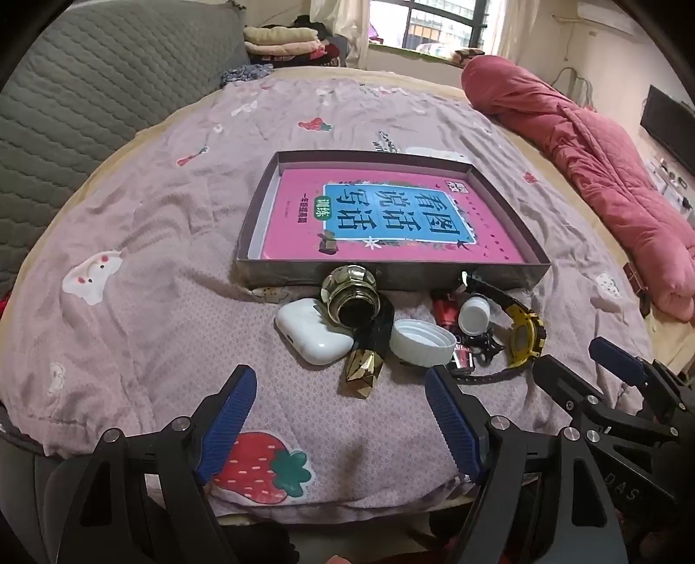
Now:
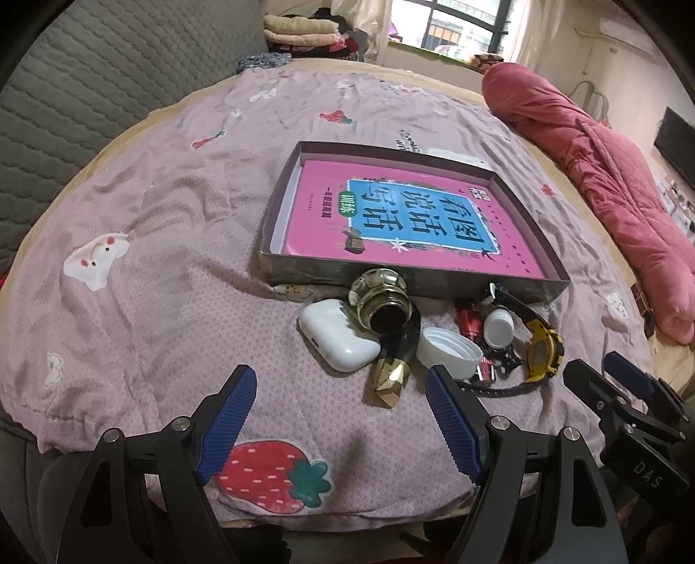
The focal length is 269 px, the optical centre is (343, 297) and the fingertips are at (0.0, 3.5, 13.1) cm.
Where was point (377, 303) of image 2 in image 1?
[344, 297]
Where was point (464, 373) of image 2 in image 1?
[437, 361]
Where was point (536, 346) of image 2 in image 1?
[518, 332]
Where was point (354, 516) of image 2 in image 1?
[339, 506]
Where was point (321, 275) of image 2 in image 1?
[296, 276]
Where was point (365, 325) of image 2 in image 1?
[335, 319]
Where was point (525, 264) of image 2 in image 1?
[504, 251]
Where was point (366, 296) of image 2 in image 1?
[334, 291]
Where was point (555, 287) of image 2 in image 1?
[536, 272]
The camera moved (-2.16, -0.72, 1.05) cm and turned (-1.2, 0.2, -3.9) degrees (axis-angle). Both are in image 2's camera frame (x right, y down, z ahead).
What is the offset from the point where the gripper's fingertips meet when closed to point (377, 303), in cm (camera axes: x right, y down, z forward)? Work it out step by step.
Match in image 1: (344, 297)
Lens distortion: small
With the camera's turn undone = (344, 297) rotated by (1.2, -0.2, 3.9) degrees = (343, 291)
Disparity in x = 343 - 377 = -34 px
Pixels from centre = 343 - 343 = 0 px
Depth = (focal length * move right - pixels from centre * move ahead) / disparity = (269 * (-2.16) - 0 * 1.05) / (-34) = (-581.04 - 0) / (-34) = -581.04 / (-34) = 17.1 cm
Right of the camera = (x - centre x) * depth / focal length = (377 - 343) * 17.1 / 269 = 2.2 cm
Down from the camera = (y - centre y) * depth / focal length = (303 - 297) * 17.1 / 269 = 0.4 cm
Offset = (right, down, depth) - fingertips = (2.2, 0.4, 17.1) - (0.0, 3.5, 13.1) = (2.2, -3.1, 4.0) cm
Is that point where the fingertips would close? no
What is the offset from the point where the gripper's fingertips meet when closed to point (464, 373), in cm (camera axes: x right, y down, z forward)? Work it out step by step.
Match in image 1: (437, 361)
Lens distortion: too large to triangulate
Estimated depth ≈ 17.1 cm
Right of the camera ≈ 8.6 cm
Down from the camera ≈ 5.4 cm
Offset = (right, down, depth) - fingertips = (8.6, 5.4, 17.1) - (0.0, 3.5, 13.1) = (8.6, 1.9, 4.0) cm
Is that point where the fingertips would close? no
